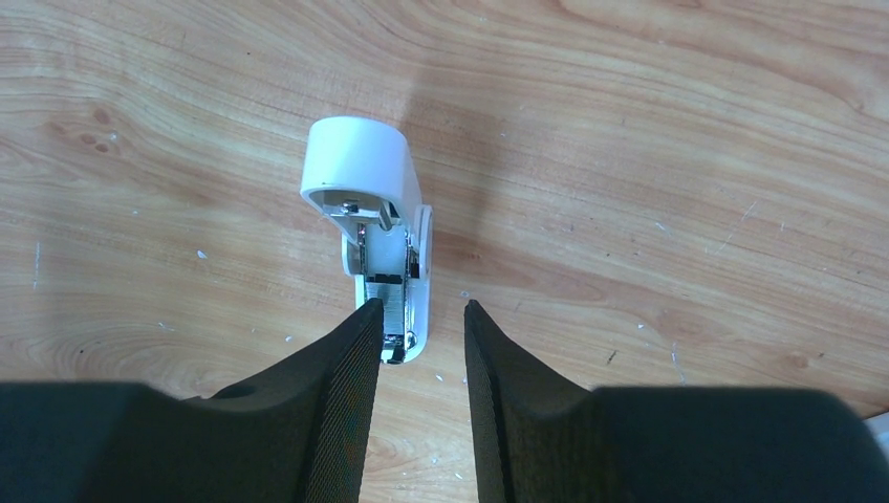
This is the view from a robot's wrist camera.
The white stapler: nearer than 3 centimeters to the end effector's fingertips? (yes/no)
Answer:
No
